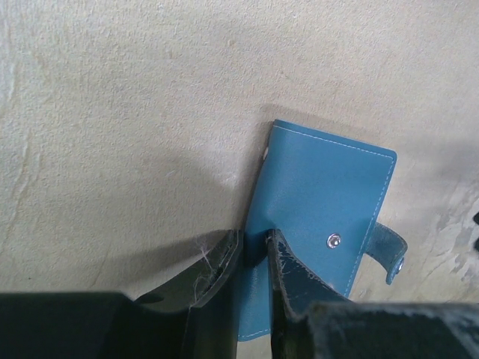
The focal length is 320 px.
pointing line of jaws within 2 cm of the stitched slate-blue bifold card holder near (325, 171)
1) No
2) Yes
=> 1
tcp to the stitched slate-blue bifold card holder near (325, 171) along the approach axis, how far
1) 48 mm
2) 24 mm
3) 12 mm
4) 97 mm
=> 2
